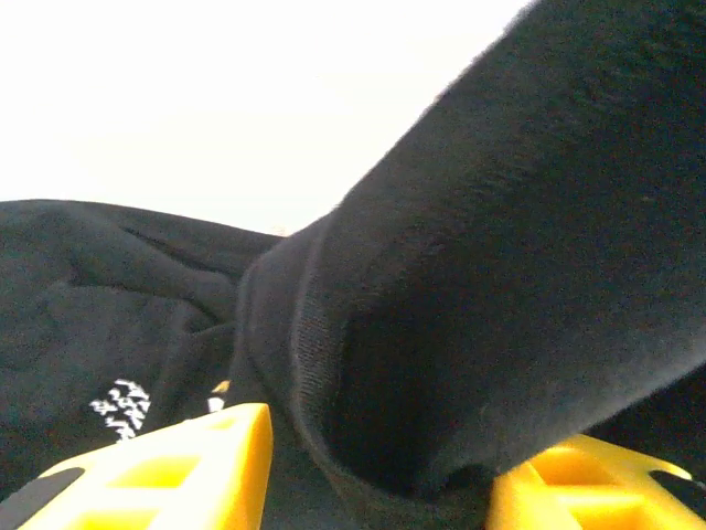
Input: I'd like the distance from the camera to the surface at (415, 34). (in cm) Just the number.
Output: 46.7
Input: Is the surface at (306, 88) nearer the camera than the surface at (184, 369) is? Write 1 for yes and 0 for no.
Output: 0
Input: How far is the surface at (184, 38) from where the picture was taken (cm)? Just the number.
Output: 38.2
